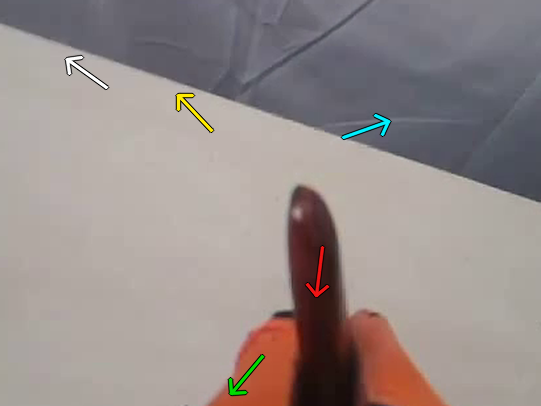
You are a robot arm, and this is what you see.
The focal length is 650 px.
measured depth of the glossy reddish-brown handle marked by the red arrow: 0.096 m
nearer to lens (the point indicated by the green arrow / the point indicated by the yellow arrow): The point indicated by the green arrow
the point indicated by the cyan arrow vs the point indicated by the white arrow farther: The point indicated by the cyan arrow
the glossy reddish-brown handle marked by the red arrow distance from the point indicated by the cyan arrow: 0.541 m
